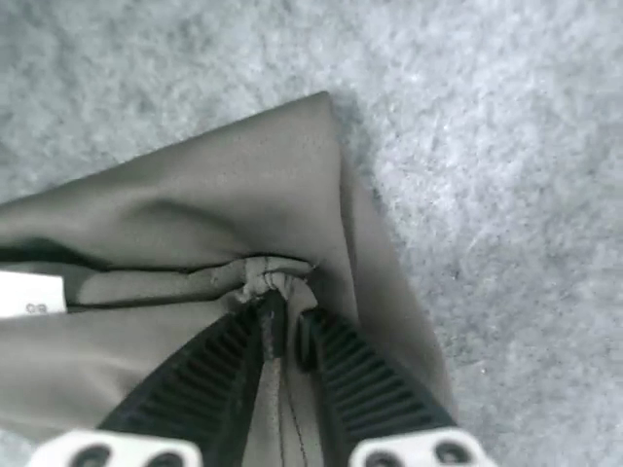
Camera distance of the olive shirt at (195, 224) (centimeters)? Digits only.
12.4
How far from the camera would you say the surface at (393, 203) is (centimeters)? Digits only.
13.8
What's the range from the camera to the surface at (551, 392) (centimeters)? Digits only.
17.3
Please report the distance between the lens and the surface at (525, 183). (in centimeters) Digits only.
13.7
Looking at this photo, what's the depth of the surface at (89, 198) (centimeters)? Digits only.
11.8
